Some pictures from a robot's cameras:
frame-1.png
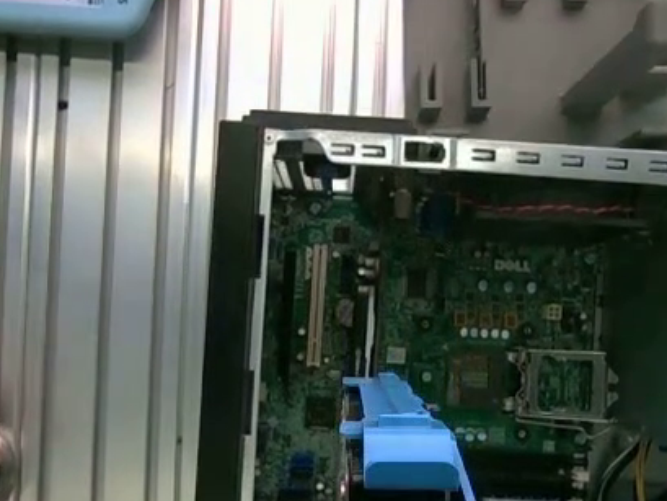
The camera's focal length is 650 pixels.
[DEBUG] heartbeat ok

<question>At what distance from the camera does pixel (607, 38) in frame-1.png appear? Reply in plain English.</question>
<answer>It's roughly 49.5 cm from the lens.</answer>
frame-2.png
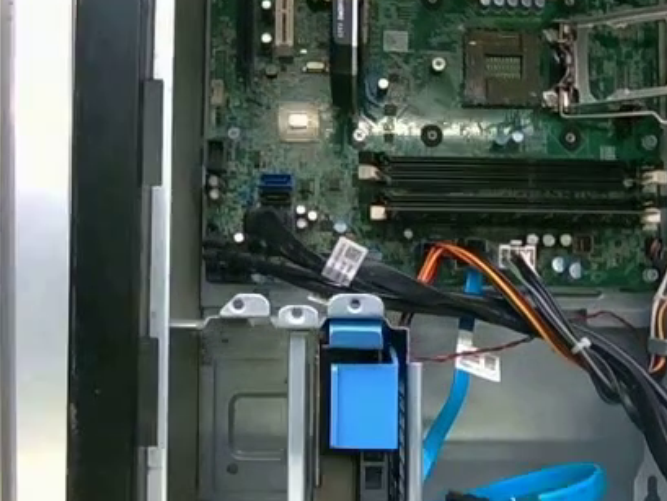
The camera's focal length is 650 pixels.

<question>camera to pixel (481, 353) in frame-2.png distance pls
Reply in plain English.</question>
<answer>I'd say 29.4 cm.</answer>
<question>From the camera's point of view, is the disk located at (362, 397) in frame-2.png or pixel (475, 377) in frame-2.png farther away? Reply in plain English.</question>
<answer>Pixel (475, 377) in frame-2.png.</answer>
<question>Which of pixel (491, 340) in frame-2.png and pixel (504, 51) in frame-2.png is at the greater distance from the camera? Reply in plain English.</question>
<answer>Pixel (504, 51) in frame-2.png.</answer>
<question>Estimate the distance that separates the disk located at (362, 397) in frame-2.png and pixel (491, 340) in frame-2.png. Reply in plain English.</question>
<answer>Roughly 12.2 cm.</answer>
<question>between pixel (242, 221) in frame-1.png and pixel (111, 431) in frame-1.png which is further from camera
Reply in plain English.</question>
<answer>That's pixel (111, 431) in frame-1.png.</answer>
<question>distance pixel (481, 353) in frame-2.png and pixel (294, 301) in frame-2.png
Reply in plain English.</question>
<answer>They're about 10.4 cm apart.</answer>
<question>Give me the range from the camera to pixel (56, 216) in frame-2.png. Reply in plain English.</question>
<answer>It's 36.8 cm away.</answer>
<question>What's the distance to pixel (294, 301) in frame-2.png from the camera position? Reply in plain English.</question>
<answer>I'd say 34.4 cm.</answer>
